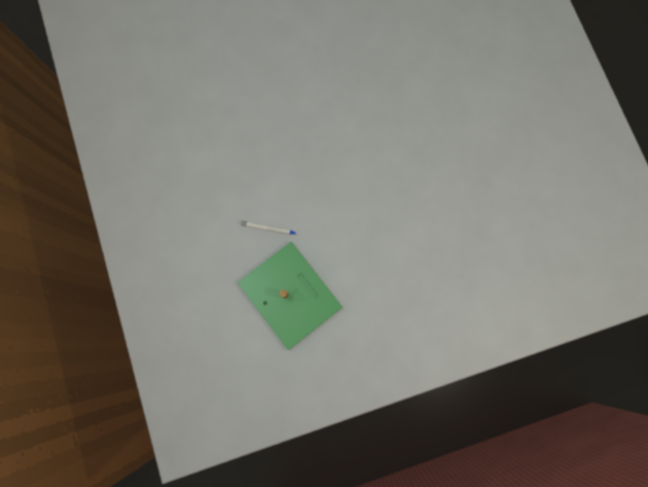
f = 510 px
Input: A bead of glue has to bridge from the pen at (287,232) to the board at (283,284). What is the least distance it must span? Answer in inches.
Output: 0.5
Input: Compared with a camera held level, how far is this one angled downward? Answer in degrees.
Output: 79
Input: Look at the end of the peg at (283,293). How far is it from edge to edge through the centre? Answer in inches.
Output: 0.5
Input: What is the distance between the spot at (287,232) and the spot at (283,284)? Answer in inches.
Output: 3.7
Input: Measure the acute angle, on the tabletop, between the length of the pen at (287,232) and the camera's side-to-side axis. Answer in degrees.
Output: 11
